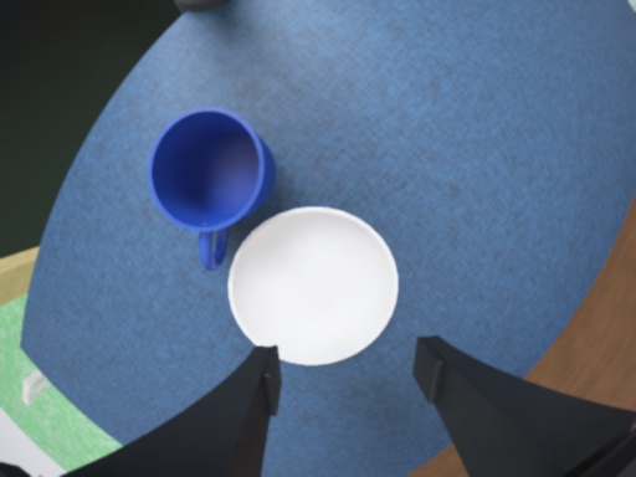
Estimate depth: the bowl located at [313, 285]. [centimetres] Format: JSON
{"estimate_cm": 26.2}
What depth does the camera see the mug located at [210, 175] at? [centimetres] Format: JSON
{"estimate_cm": 23.7}
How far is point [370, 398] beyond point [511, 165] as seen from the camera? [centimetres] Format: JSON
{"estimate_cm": 4.4}
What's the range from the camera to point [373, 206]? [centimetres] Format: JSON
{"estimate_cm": 25.6}
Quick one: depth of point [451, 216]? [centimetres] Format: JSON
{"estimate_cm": 26.2}
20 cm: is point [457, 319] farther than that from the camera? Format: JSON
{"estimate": true}
